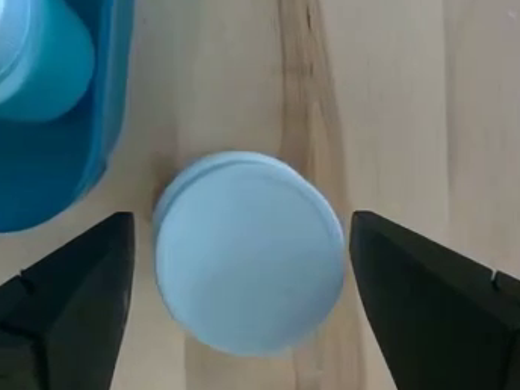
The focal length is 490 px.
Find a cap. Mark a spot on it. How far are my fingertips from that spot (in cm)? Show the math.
Where the fingertips would meet: pixel (254, 238), depth ~ 10.9 cm
Cap: pixel (245, 219), depth ~ 9.2 cm
Ahead = object depth - fingertip depth = 9.2 - 10.9 = -1.7 cm
Right of the fingertips ~ -0.3 cm
Down from the fingertips ~ -0.6 cm
Straight-line distance = sqrt(ahead**2 + right**2 + down**2) = sqrt((-1.7)**2 + (-0.3)**2 + (-0.6)**2) = 1.8 cm
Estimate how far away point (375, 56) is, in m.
0.162
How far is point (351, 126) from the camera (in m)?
0.162
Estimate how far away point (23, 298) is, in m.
0.067
